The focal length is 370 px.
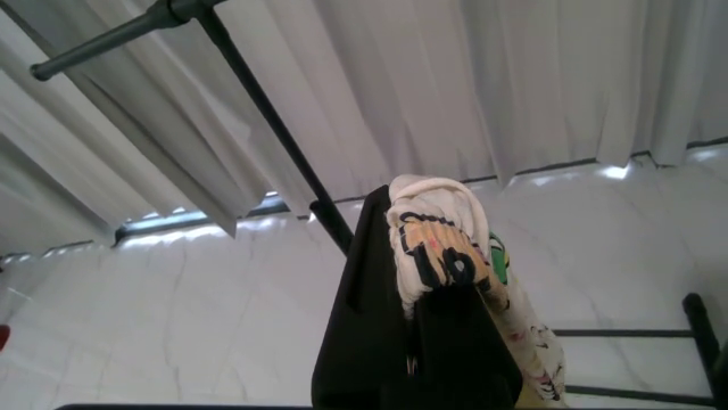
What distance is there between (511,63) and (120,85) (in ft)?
4.68

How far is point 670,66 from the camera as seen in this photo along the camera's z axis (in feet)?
3.52

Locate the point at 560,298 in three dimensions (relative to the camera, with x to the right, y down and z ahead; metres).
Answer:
(0.620, 0.285, 1.149)

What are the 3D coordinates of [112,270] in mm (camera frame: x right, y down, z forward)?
(-1472, 367, 2141)

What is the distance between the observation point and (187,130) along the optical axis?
1.56 meters

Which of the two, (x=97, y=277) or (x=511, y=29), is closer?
(x=511, y=29)

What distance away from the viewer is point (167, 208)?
7.107ft

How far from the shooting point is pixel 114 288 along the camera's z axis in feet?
6.65

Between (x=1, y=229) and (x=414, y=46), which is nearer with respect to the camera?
(x=414, y=46)

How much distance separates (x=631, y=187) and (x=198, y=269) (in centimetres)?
192.5

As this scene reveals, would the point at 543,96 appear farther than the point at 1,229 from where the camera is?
No

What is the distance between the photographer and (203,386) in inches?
56.01

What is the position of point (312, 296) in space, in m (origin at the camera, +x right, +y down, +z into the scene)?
(-0.207, 0.366, 1.517)

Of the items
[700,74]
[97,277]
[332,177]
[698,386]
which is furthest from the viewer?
[97,277]

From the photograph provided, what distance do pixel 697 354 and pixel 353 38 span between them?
4.314 feet

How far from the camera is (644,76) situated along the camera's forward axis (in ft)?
3.71

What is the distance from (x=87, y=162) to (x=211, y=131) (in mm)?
922

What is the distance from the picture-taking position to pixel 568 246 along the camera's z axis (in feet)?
4.10

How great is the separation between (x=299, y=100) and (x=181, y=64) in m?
0.42

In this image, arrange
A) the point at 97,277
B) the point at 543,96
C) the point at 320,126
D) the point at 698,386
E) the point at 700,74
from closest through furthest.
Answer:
1. the point at 698,386
2. the point at 700,74
3. the point at 543,96
4. the point at 320,126
5. the point at 97,277

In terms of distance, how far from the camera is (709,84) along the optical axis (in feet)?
3.69

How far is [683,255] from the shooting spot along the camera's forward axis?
3.597 ft

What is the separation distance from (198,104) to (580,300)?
1534 mm
